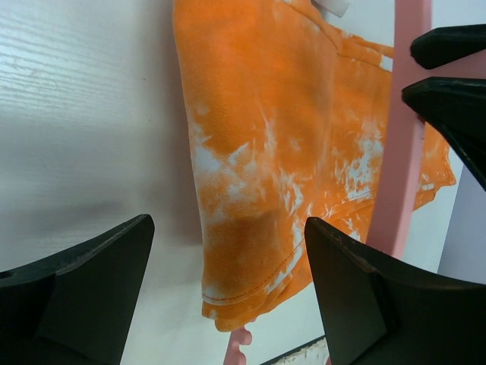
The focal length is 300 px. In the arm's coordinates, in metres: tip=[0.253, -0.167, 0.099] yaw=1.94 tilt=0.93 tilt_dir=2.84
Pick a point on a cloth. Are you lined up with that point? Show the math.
Cloth: pixel (287, 91)
Where the gripper would land if it went straight down: (223, 218)
Gap right in the image ≈ 0.062 m
Gap up in the image ≈ 0.068 m
Image right, in the arm's axes = (cos(yaw), sin(yaw)) = (cos(1.94), sin(1.94)) = (-0.361, 0.933)
Image up, in the arm's axes = (-sin(yaw), cos(yaw)) = (-0.933, -0.361)
Move = gap right × image right + gap up × image up = 0.062 × (-0.361, 0.933) + 0.068 × (-0.933, -0.361) = (-0.086, 0.033) m
Target = tip + move = (0.253, -0.167) + (-0.086, 0.033) = (0.167, -0.134) m
Distance to move = √((-0.086)² + 0.033²) = 0.092 m
Lined up (within 0.02 m)? 0.092 ≥ 0.02, so no
